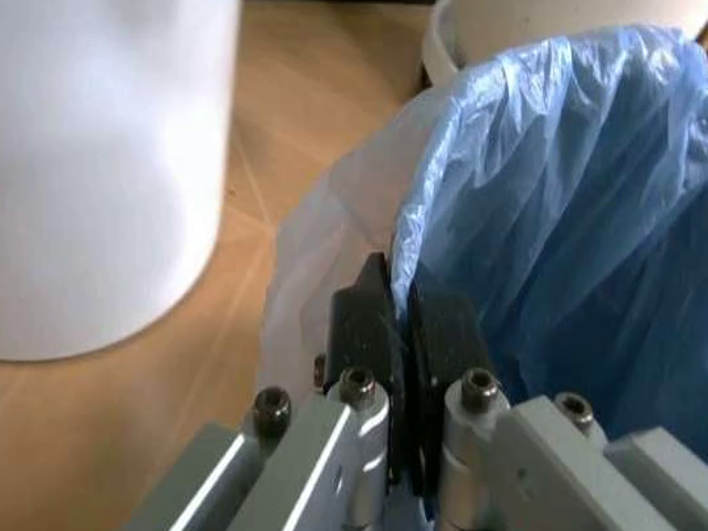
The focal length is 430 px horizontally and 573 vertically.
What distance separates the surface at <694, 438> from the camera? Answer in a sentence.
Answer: The photo places the surface at <694, 438> at a depth of 211 mm.
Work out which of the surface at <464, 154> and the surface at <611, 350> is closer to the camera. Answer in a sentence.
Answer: Weighing the surface at <464, 154> against the surface at <611, 350> for camera distance, the nearer is the surface at <464, 154>.
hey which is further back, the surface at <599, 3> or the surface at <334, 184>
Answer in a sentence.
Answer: In this photo, of the surface at <599, 3> and the surface at <334, 184>, the more distant one is the surface at <599, 3>.
